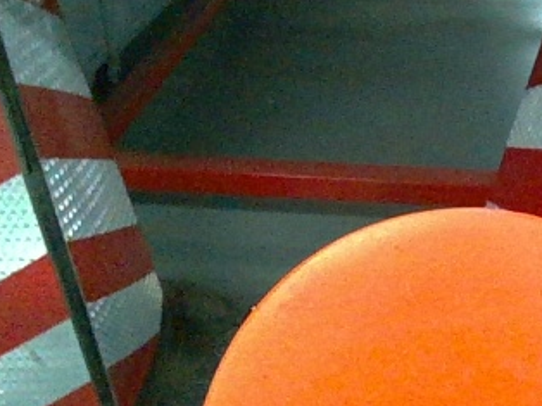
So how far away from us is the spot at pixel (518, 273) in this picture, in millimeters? roughly 60 mm
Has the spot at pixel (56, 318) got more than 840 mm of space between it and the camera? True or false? false
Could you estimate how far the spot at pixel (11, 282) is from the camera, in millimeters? roughly 581 mm
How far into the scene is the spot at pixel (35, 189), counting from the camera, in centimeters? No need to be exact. roughly 55 cm
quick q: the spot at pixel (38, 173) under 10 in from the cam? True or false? false
